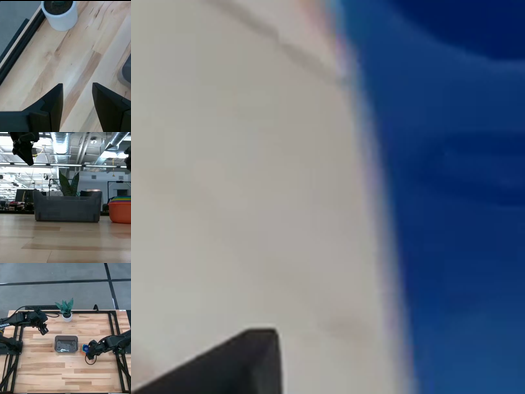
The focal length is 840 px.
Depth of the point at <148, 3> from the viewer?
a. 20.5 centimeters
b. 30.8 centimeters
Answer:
a.
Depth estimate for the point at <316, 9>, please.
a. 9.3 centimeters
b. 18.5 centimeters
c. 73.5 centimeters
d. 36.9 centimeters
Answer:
b.
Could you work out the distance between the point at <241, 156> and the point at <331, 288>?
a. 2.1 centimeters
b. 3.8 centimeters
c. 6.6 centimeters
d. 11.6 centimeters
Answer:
b.
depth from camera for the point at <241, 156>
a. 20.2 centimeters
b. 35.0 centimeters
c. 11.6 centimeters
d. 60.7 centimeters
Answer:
a.
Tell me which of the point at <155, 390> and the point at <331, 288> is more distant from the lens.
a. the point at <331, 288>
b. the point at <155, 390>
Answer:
a.
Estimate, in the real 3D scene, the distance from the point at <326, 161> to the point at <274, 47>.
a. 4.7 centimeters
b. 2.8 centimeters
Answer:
b.
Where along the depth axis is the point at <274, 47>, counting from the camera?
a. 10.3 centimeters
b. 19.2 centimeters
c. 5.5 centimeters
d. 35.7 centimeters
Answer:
b.
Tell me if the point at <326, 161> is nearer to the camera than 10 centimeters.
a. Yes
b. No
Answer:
b.
